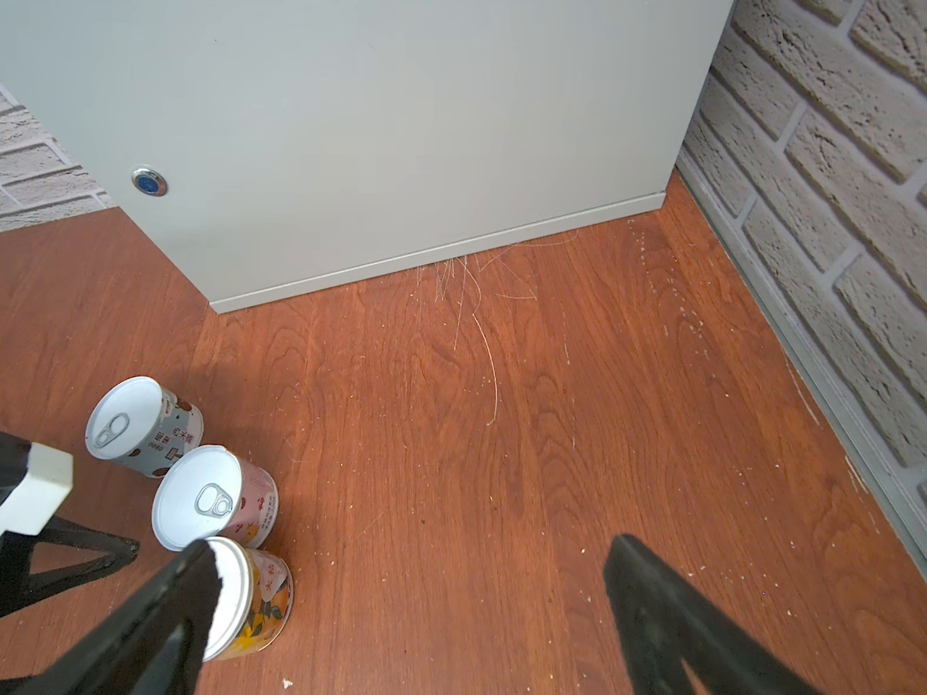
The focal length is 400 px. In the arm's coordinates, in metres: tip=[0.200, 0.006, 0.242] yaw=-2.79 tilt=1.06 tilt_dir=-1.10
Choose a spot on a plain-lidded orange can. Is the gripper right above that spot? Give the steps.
Plain-lidded orange can: at (254, 602)
Spot straight below the gripper: (479, 593)
Offset right in the picture ≈ -0.149 m
Offset up in the picture ≈ -0.003 m
Picture right, in the arm's axes = (cos(yaw), sin(yaw)) = (cos(-2.79), sin(-2.79)) = (-0.939, -0.344)
Picture up, in the arm's axes = (-sin(yaw), cos(yaw)) = (0.344, -0.939)
Move = offset right * picture right + offset up * picture up = -0.149 * (-0.939, -0.344) + (-0.003) * (0.344, -0.939) = (0.139, 0.054) m
Target = tip + move = (0.200, 0.006) + (0.139, 0.054) = (0.339, 0.060) m
Length of the move = sqrt(0.139^2 + 0.054^2) = 0.149 m
Lined up (within 0.02 m)? 0.149 >= 0.02, so no
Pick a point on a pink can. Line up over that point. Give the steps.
Pink can: at (218, 496)
Spot straight below the gripper: (479, 593)
Offset right in the picture ≈ -0.191 m
Offset up in the picture ≈ 0.063 m
Picture right, in the arm's axes = (cos(yaw), sin(yaw)) = (cos(-2.79), sin(-2.79)) = (-0.939, -0.344)
Picture up, in the arm's axes = (-sin(yaw), cos(yaw)) = (0.344, -0.939)
Move = offset right * picture right + offset up * picture up = -0.191 * (-0.939, -0.344) + 0.063 * (0.344, -0.939) = (0.201, 0.007) m
Target = tip + move = (0.200, 0.006) + (0.201, 0.007) = (0.401, 0.013) m
Length of the move = sqrt(0.201^2 + 0.007^2) = 0.201 m
Already lined up (within 0.02 m)? 0.201 >= 0.02, so no
